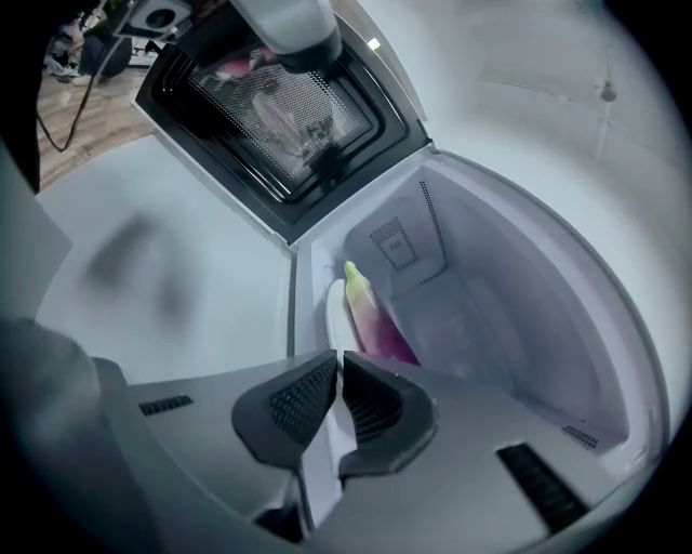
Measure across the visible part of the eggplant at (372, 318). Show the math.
True size ≈ 3.2 cm
Opposite edges: (356, 329), (385, 310)
Size in pixels = √((385 - 356)² + (329 - 310)²) = 35 px
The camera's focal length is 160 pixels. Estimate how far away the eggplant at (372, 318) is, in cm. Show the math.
Depth = focal length · true size / size in pixels = 160 · 3.2 / 35 = 14.6 cm
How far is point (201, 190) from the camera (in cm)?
15.9
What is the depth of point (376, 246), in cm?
29.2
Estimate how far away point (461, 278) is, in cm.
30.3
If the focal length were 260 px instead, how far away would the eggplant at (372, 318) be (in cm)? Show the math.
Depth = focal length · true size / size in pixels = 260 · 3.2 / 35 = 23.8 cm
